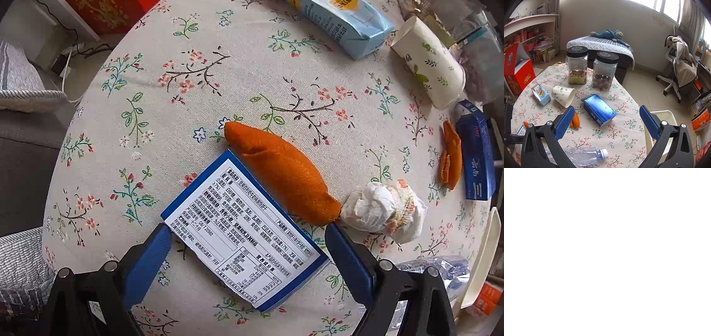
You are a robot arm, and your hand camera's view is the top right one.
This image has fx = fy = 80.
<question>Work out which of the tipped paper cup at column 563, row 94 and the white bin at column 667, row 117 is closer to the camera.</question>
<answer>The tipped paper cup.</answer>
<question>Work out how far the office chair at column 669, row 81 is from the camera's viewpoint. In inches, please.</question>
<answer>38.4 inches.</answer>
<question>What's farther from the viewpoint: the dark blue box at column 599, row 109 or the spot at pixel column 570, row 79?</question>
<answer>The spot at pixel column 570, row 79.</answer>
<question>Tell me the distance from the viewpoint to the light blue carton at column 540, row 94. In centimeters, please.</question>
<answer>24.3 centimeters.</answer>
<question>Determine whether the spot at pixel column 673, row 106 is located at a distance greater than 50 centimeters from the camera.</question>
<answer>Yes.</answer>
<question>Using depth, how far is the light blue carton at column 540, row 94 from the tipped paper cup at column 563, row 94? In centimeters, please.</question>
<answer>12.0 centimeters.</answer>
